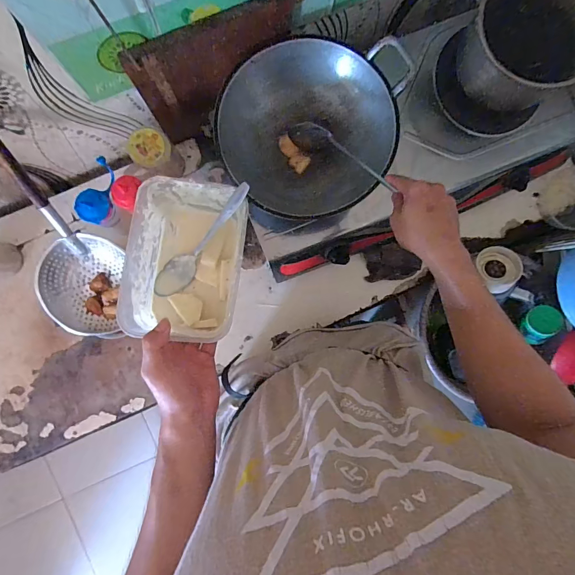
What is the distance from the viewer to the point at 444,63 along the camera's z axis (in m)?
0.694

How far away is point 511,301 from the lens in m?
0.779

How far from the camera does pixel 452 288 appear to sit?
0.420m

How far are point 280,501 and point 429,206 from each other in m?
0.362

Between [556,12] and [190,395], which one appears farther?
[556,12]

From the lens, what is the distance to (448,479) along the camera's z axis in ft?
0.667

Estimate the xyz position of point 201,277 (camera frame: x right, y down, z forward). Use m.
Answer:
(-0.105, -0.012, 0.441)

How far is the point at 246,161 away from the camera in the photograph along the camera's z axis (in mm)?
679

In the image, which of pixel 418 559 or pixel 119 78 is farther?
pixel 119 78

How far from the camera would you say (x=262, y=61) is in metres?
0.618

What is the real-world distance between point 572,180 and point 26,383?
1.317m

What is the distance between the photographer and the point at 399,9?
2.313 ft

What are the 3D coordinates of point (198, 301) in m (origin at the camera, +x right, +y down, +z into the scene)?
(-0.108, 0.016, 0.437)

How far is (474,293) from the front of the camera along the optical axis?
0.408 m

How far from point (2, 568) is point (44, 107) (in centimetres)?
175.1

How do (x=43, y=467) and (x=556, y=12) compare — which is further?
(x=43, y=467)

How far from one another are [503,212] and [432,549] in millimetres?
849

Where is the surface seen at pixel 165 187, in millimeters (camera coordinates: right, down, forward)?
(-134, -110, 398)

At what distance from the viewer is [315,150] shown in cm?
68.7

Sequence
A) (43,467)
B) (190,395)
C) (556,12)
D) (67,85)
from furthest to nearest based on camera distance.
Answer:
(43,467) → (556,12) → (67,85) → (190,395)

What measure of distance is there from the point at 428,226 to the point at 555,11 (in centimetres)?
51.1

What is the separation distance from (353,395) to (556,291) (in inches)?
25.30

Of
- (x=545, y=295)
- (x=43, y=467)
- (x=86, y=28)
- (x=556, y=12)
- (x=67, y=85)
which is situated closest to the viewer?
(x=86, y=28)
